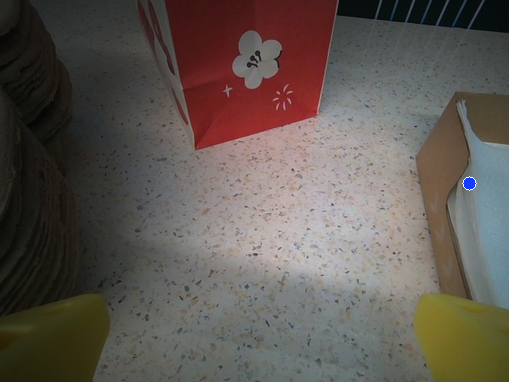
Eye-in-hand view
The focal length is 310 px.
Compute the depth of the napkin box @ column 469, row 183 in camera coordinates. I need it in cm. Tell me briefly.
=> Approximately 15.4 centimeters.
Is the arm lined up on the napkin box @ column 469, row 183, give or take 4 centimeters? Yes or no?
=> No.
